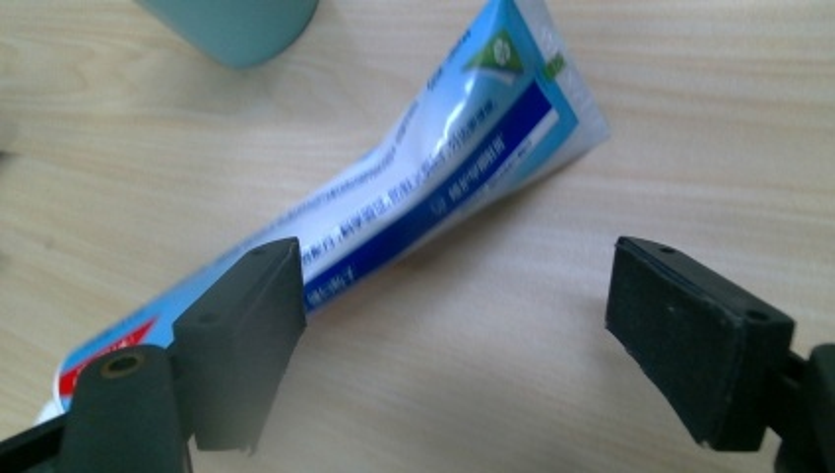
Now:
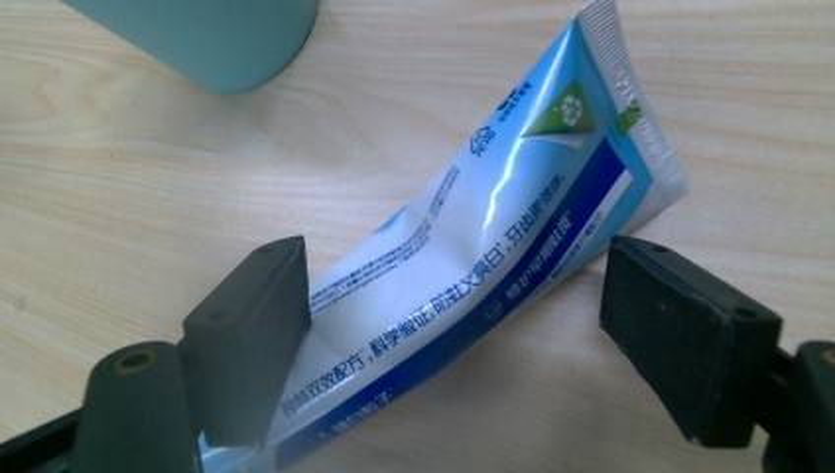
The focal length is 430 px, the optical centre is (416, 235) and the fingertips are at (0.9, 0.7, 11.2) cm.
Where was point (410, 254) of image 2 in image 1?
[379, 173]
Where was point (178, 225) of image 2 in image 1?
[191, 175]
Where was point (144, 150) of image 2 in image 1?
[164, 115]
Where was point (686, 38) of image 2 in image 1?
[613, 18]
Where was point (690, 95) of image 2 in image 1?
[614, 63]
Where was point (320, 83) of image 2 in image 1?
[317, 58]
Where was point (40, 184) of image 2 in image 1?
[74, 145]
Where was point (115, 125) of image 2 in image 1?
[140, 95]
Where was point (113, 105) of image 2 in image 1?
[139, 79]
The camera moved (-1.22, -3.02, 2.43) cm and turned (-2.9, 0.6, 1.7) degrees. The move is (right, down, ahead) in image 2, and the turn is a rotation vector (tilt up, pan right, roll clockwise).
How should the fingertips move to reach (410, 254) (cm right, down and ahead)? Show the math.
Same point in image 1: (379, 173)
Lens distortion: small
Without the rotation = (379, 173) rotated by (2.9, -0.6, -1.7) degrees = (372, 152)
Disparity in y = 152 − 254 = -102 px
Pixels from centre = 152 − 235 = -83 px
Depth = (focal length × move down − pixels from centre × move ahead) / disparity = (430 × (-3.02) − (-83) × 2.43) / (-102) = (-1298.6 − (-201.69)) / (-102) = -1096.91 / (-102) = 10.8 cm
Right of the camera = (x − centre x) × depth / focal length = (410 − 416) × 10.8 / 430 = -0.2 cm
Down from the camera = (y − centre y) × depth / focal length = (254 − 235) × 10.8 / 430 = 0.5 cm
Offset = (right, down, depth) − fingertips = (-0.2, 0.5, 10.8) − (0.9, 0.7, 11.2) = (-1.1, -0.2, -0.4) cm
Would the fingertips close on that exact spot? yes
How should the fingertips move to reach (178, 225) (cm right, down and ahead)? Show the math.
Same point in image 1: (191, 175)
Lens distortion: small
Without the rotation = (191, 175) rotated by (2.9, -0.6, -1.7) degrees = (181, 159)
Disparity in y = 159 − 225 = -66 px
Pixels from centre = 159 − 235 = -76 px
Depth = (focal length × move down − pixels from centre × move ahead) / disparity = (430 × (-3.02) − (-76) × 2.43) / (-66) = (-1298.6 − (-184.68)) / (-66) = -1113.92 / (-66) = 16.9 cm
Right of the camera = (x − centre x) × depth / focal length = (178 − 416) × 16.9 / 430 = -9.4 cm
Down from the camera = (y − centre y) × depth / focal length = (225 − 235) × 16.9 / 430 = -0.4 cm
Offset = (right, down, depth) − fingertips = (-9.4, -0.4, 16.9) − (0.9, 0.7, 11.2) = (-10.3, -1.1, 5.7) cm
Would the fingertips close on that exact spot? no
